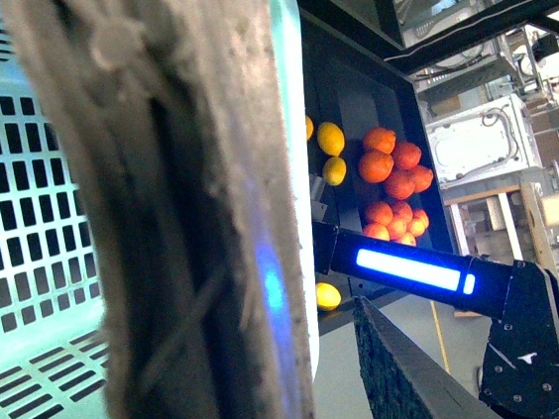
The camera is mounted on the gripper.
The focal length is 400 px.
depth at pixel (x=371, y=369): 90mm.
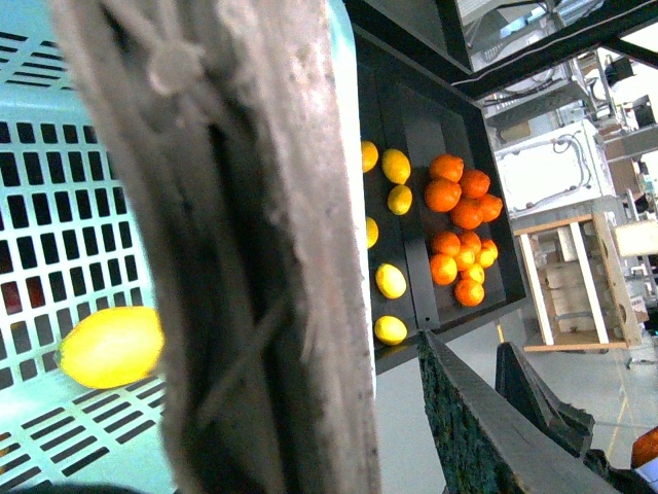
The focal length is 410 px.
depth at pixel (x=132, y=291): 330mm.
